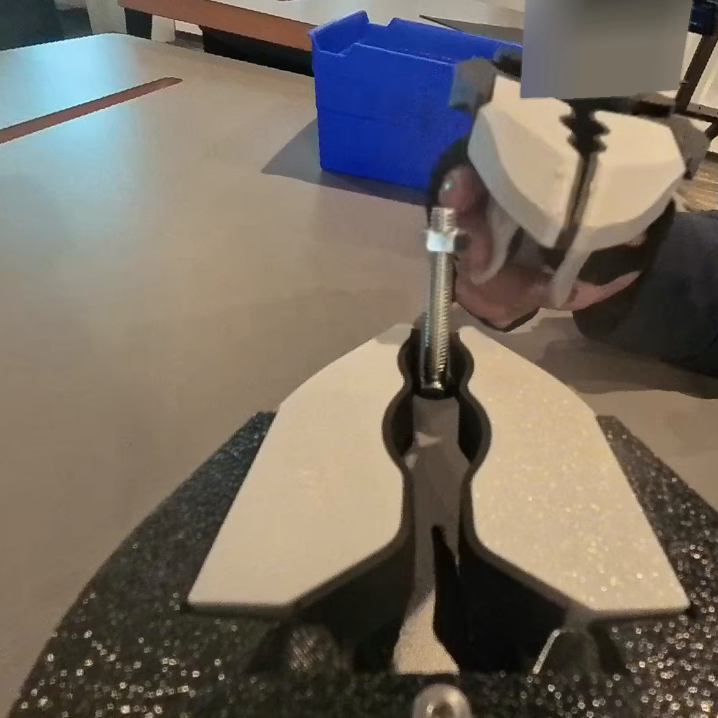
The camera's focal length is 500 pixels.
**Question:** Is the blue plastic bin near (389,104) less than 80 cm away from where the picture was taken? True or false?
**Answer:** True.

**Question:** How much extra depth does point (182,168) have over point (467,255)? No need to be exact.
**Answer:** ~26 cm.

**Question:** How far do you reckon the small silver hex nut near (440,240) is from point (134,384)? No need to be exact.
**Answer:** ~18 cm.

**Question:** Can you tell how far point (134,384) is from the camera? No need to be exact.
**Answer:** ~24 cm.

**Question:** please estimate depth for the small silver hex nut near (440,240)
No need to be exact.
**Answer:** ~11 cm.

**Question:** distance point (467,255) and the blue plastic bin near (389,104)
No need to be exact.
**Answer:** ~29 cm.

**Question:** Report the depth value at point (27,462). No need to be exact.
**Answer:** ~21 cm.

